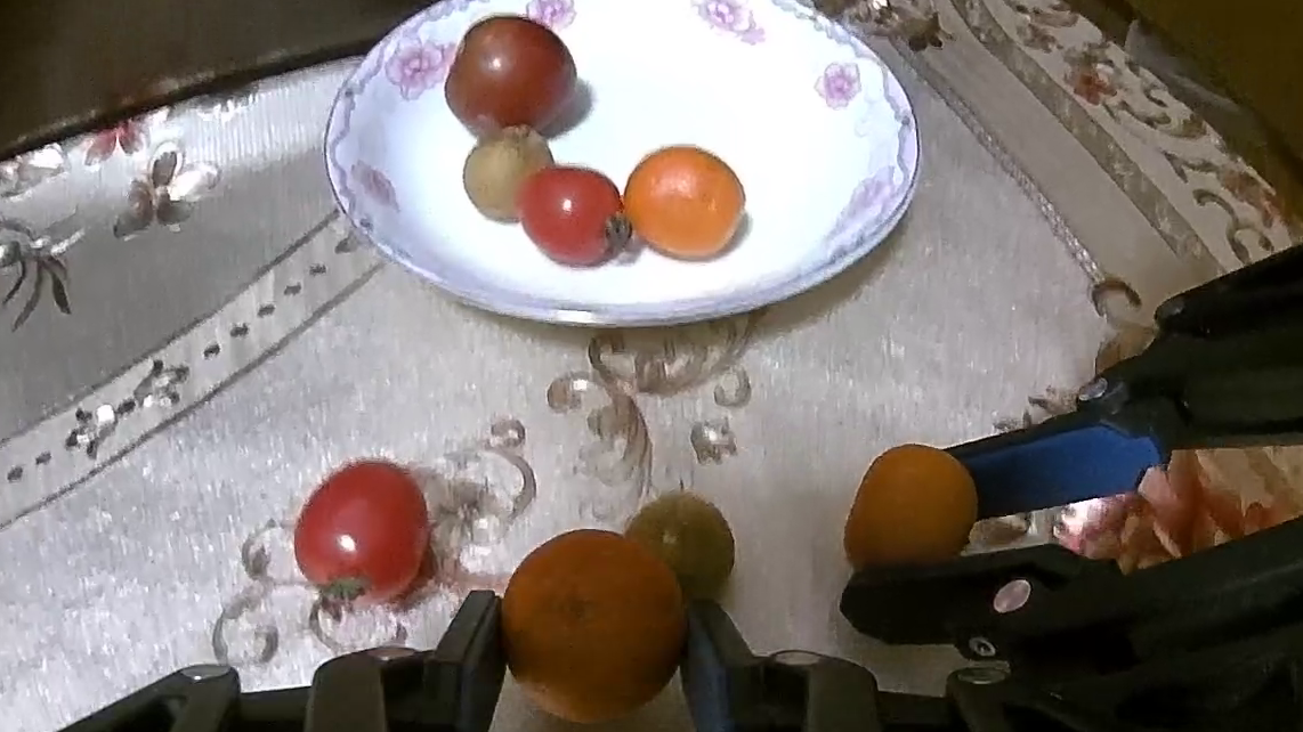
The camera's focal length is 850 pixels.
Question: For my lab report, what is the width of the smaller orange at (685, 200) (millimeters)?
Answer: 33 mm

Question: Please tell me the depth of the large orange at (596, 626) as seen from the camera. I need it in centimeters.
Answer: 13.6 cm

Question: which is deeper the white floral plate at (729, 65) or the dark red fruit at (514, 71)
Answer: The white floral plate

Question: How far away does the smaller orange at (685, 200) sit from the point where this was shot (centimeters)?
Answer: 22.3 cm

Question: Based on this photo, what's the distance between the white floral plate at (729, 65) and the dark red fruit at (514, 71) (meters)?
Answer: 0.087 m

